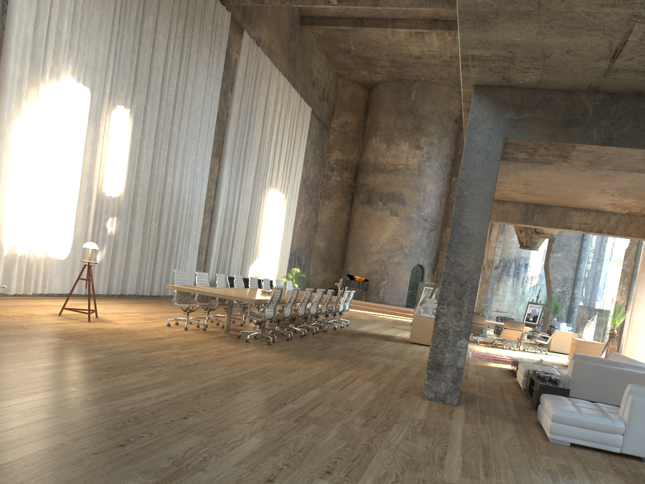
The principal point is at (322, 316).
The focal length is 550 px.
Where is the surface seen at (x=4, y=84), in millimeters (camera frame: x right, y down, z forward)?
(-5551, -4044, 9650)

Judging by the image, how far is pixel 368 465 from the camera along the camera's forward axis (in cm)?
408

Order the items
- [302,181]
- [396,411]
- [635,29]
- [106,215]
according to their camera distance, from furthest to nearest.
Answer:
[302,181]
[106,215]
[396,411]
[635,29]

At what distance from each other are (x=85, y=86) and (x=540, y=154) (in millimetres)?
9299

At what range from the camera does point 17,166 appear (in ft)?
33.6

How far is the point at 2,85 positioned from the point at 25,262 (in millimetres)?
3166

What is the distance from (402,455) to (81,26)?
1108 cm

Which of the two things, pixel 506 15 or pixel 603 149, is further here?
pixel 603 149

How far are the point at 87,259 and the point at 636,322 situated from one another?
12844 mm

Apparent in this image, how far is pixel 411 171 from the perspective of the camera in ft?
91.0

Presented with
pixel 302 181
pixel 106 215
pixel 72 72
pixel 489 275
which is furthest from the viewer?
pixel 302 181

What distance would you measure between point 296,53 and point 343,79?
660cm

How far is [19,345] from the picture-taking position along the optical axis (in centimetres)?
641

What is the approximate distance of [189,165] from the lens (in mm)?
15904

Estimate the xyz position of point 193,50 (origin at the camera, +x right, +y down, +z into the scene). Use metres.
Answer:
(-3.52, -7.26, 15.11)

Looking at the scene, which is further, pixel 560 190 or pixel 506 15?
pixel 560 190

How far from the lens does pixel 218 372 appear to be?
6610 mm

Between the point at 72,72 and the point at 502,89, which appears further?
the point at 72,72

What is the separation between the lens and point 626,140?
622 centimetres

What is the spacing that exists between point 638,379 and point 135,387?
725 cm

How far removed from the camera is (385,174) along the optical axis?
2808 centimetres

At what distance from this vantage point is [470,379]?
30.2ft

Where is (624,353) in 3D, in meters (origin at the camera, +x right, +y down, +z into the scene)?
(7.26, 0.87, 13.30)
